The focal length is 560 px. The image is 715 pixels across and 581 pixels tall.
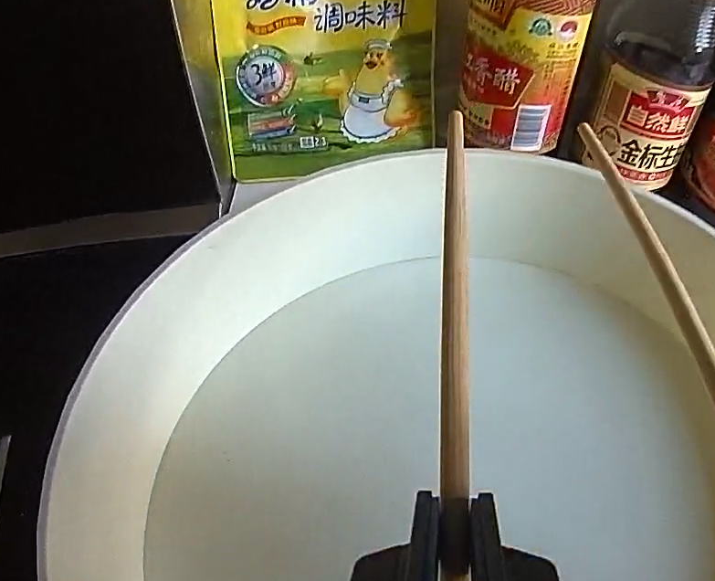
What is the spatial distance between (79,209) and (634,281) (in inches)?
12.51

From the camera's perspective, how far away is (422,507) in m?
0.111

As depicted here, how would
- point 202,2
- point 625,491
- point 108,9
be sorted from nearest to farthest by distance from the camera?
point 625,491 < point 108,9 < point 202,2

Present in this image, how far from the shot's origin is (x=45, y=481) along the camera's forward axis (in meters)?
0.150

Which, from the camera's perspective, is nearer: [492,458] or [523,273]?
[492,458]

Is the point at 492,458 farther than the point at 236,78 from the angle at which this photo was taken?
No

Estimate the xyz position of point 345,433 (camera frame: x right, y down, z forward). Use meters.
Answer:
(-0.005, 0.055, 0.214)

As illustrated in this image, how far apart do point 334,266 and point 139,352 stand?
0.097 m

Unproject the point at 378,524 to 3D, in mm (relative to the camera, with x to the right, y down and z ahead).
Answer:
(6, 84, 190)

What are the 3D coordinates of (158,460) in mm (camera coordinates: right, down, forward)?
(-83, 65, 210)

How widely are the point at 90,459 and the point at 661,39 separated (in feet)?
1.017

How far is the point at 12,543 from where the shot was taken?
216 millimetres

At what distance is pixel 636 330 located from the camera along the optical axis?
0.765 feet

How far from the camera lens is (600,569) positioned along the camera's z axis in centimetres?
17.1

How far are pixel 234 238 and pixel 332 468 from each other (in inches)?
3.76

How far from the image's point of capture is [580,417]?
8.27 inches

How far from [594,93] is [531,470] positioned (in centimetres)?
20.6

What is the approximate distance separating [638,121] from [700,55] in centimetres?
5.2

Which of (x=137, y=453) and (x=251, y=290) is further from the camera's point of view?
(x=251, y=290)

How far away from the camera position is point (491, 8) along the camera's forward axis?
0.237m

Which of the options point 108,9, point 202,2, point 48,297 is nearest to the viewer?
point 108,9

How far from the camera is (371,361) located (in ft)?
0.762

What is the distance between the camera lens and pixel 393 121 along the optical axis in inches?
12.57
